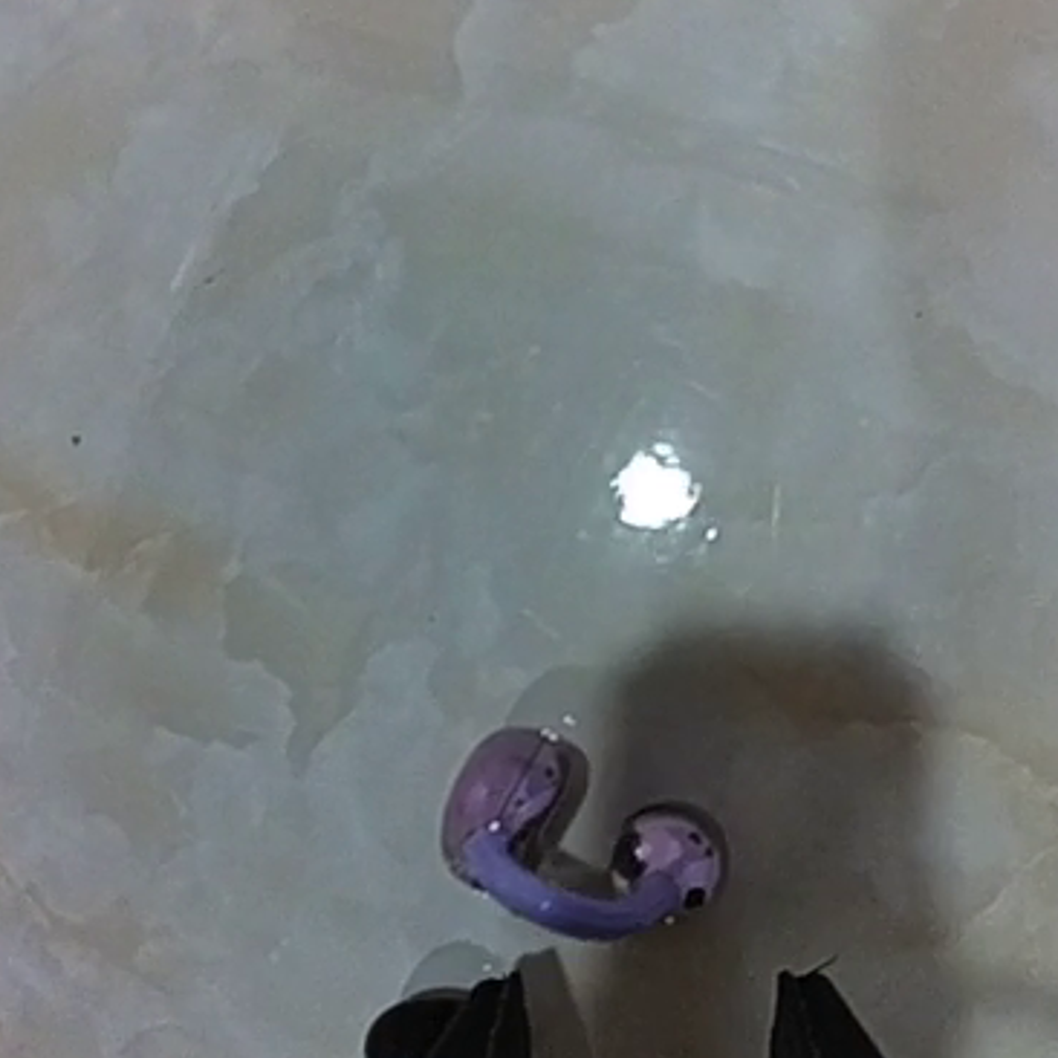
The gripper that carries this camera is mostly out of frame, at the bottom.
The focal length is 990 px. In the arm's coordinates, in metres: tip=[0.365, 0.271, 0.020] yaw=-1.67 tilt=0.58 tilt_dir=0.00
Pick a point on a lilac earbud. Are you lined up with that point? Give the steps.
Lilac earbud: at (513, 799)
Spot straight below the gripper: (655, 985)
Gap right in the picture ≈ -0.014 m
Gap up in the picture ≈ 0.024 m
Picture right, in the arm's axes = (cos(yaw), sin(yaw)) = (cos(-1.67), sin(-1.67)) = (-0.099, -0.995)
Picture up, in the arm's axes = (-sin(yaw), cos(yaw)) = (0.995, -0.099)
Move = gap right × picture right + gap up × picture up = -0.014 × (-0.099, -0.995) + 0.024 × (0.995, -0.099) = (0.025, 0.012) m
Target = tip + move = (0.365, 0.271) + (0.025, 0.012) = (0.390, 0.283) m
Distance to move = √(0.025² + 0.012²) = 0.028 m
Lined up (within 0.02 m)? 0.028 ≥ 0.02, so no
